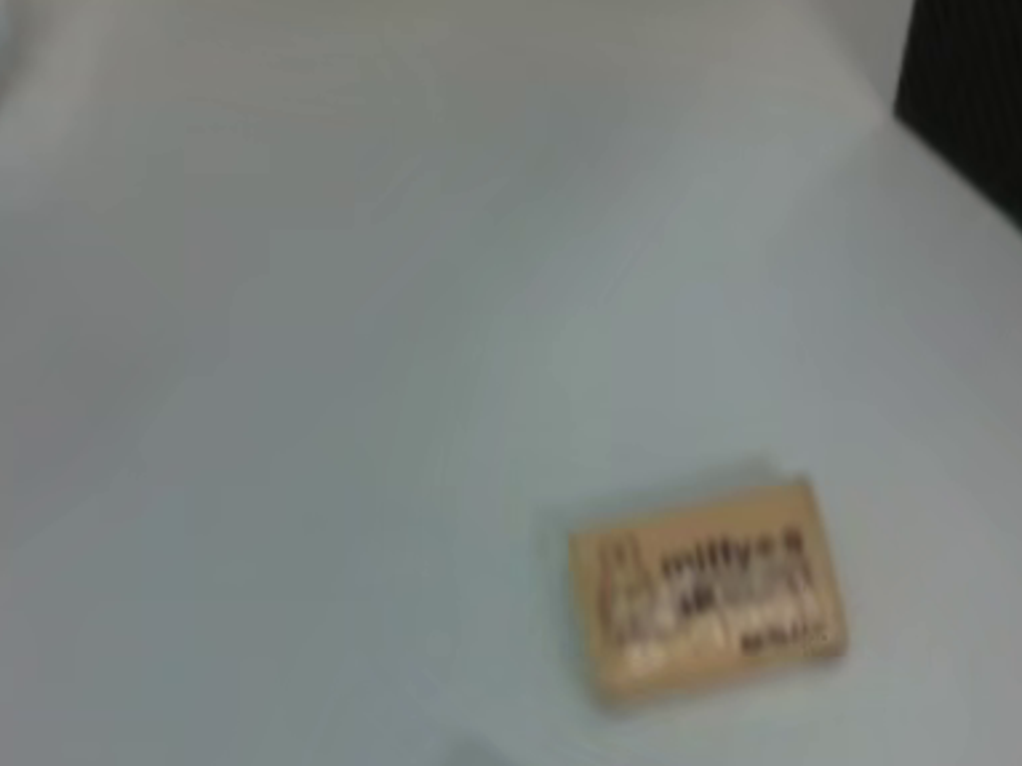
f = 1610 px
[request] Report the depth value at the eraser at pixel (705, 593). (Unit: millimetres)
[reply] Around 192 mm.
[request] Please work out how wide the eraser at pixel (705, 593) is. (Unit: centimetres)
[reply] Just about 2.1 cm.
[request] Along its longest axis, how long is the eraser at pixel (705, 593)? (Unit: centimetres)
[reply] I'd put the eraser at pixel (705, 593) at 3.0 cm.
